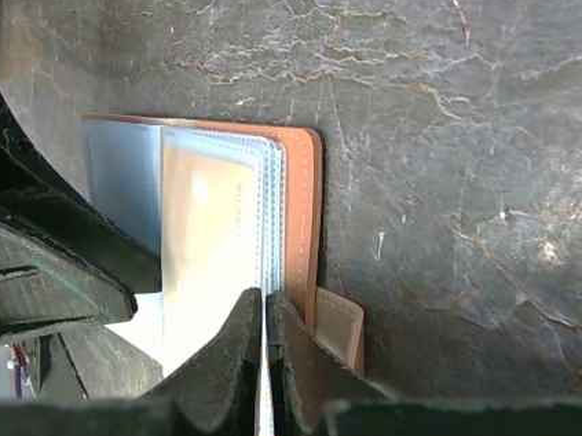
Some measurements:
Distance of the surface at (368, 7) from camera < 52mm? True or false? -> false
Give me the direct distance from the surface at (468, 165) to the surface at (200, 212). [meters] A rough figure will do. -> 0.10m
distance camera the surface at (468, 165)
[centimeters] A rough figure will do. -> 10cm
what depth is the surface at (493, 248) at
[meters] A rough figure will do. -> 0.10m
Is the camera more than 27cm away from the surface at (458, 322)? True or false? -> false
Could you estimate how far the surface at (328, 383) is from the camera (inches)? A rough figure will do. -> 3in
